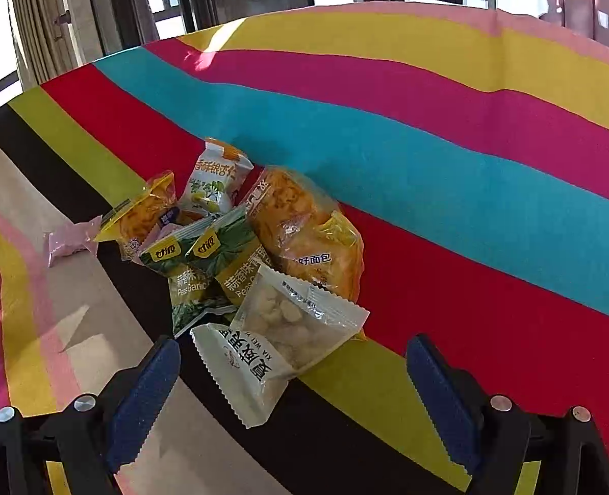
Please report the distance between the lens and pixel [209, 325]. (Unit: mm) 150 millimeters
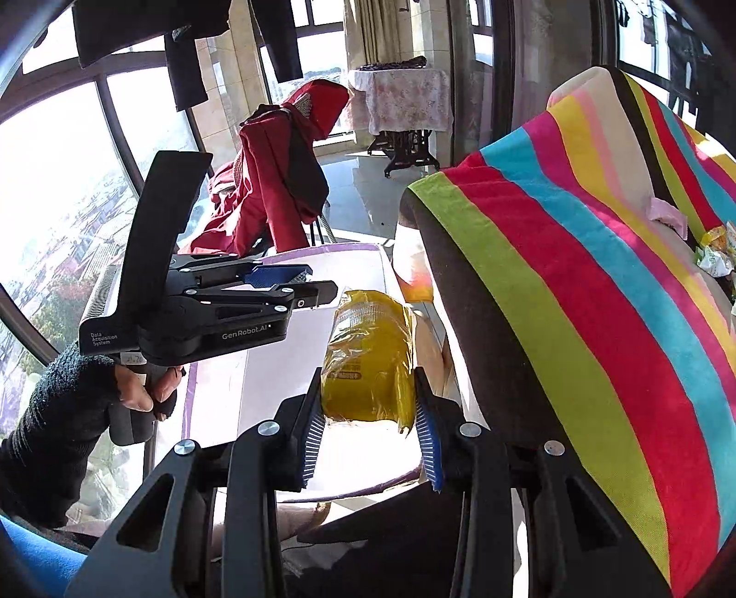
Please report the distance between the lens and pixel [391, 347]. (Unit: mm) 106 millimeters
